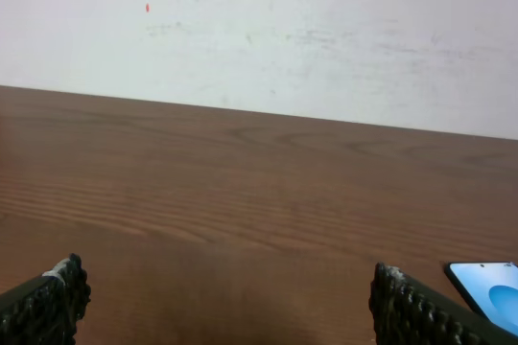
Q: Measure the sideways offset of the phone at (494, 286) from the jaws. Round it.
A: right 25 cm
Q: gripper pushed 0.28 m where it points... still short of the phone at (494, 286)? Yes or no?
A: no
